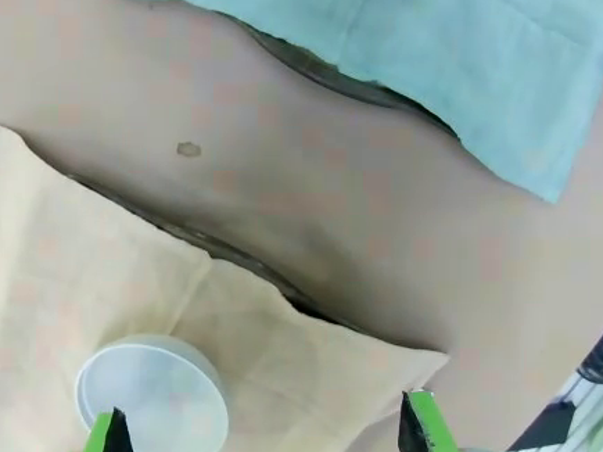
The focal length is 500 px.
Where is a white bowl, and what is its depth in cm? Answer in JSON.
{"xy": [150, 376], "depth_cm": 34.6}
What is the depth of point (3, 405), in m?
0.43
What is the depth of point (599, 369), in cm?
48.0
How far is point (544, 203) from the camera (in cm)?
30.5
